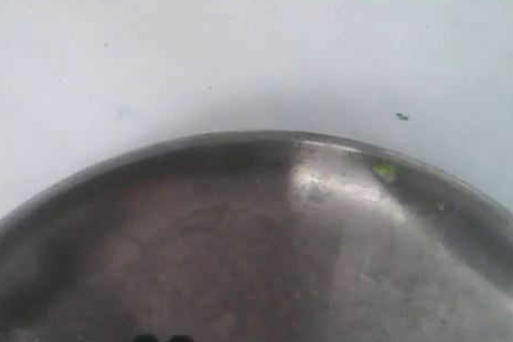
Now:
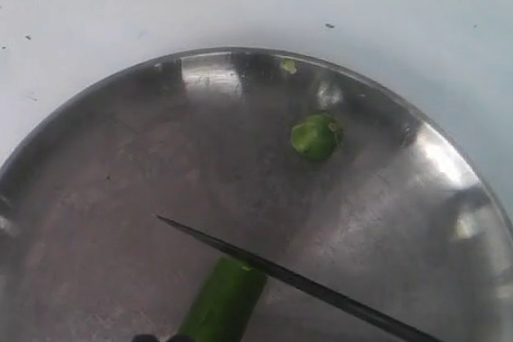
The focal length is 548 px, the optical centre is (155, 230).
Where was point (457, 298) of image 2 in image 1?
out of view
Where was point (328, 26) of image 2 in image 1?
[399, 116]
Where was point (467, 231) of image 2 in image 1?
out of view
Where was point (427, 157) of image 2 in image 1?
out of view
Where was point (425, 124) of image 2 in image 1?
out of view
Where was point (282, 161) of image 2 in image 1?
[337, 335]
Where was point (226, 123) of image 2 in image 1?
[252, 268]
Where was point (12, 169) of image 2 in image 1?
out of view
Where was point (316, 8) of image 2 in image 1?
[380, 85]
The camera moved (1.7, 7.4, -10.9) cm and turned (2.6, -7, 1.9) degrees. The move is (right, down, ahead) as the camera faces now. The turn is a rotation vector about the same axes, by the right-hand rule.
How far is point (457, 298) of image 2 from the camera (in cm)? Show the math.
Same point in image 1: out of view, so can't triangulate
Estimated depth ~ 25.4 cm
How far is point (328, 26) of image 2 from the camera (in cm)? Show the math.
Same point in image 1: (399, 116)
Lens distortion: small
With the camera's turn undone = (399, 116) rotated by (-2.6, 7, -1.9) degrees = (478, 126)
Disparity in x = 478 - 328 = 150 px
Pixels from centre = 478 - 155 = 323 px
Depth = (focal length * move right - pixels from centre * move ahead) / disparity = (548 * 1.7 - 323 * (-10.9)) / 150 = (931.6 - (-3520.7)) / 150 = 4452.3 / 150 = 29.7 cm
